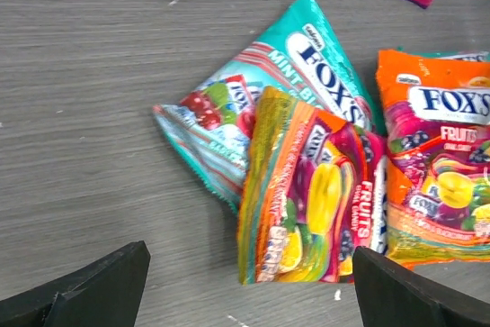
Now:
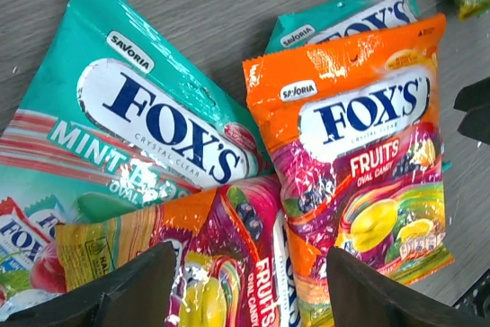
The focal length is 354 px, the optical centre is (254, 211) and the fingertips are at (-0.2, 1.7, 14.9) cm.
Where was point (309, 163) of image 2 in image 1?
[412, 117]
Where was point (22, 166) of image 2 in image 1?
[252, 63]
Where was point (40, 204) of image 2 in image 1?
[254, 83]
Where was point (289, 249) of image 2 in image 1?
[387, 185]
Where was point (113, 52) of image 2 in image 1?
[305, 33]
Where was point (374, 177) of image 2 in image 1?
[457, 149]
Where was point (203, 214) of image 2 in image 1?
[339, 125]
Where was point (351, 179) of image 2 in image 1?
[441, 140]
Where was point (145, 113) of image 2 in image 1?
[316, 64]
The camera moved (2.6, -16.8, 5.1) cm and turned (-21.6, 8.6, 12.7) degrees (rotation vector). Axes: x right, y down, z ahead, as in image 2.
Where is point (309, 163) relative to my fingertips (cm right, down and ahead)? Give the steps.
Same point in image 1: (412, 117)
Lens distortion: small
Without the rotation = (412, 117) rotated by (21.6, -8.6, -12.7) degrees = (334, -74)
Shift in y = -74 - 163 = -237 px
Pixels from centre = -74 - 211 = -285 px
Depth = (focal length × move down - pixels from centre × move ahead) / shift = (354 × (-16.8) - (-285) × 5.1) / (-237) = (-5947.2 - (-1453.5)) / (-237) = -4493.7 / (-237) = 19.0 cm
Right of the camera = (x - centre x) × depth / focal length = (309 - 254) × 19.0 / 354 = 3.0 cm
Down from the camera = (y - centre y) × depth / focal length = (163 - 211) × 19.0 / 354 = -2.6 cm
From the fingertips = (right, down, depth) - fingertips = (3.0, -2.6, 19.0) - (-0.2, 1.7, 14.9) = (3.2, -4.3, 4.1) cm
Would closing now pinch that exact spot? no
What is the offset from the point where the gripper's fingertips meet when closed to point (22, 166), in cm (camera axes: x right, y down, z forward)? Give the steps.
Same point in image 1: (252, 63)
Lens distortion: small
Without the rotation = (252, 63) rotated by (21.6, -8.6, -12.7) degrees = (129, -127)
Shift in y = -127 - 166 = -293 px
Pixels from centre = -127 - 211 = -338 px
Depth = (focal length × move down - pixels from centre × move ahead) / shift = (354 × (-16.8) - (-338) × 5.1) / (-293) = (-5947.2 - (-1723.8)) / (-293) = -4223.4 / (-293) = 14.4 cm
Right of the camera = (x - centre x) × depth / focal length = (22 - 254) × 14.4 / 354 = -9.4 cm
Down from the camera = (y - centre y) × depth / focal length = (166 - 211) × 14.4 / 354 = -1.8 cm
From the fingertips = (right, down, depth) - fingertips = (-9.4, -1.8, 14.4) - (-0.2, 1.7, 14.9) = (-9.2, -3.5, -0.5) cm
Would closing now pinch that exact spot? no
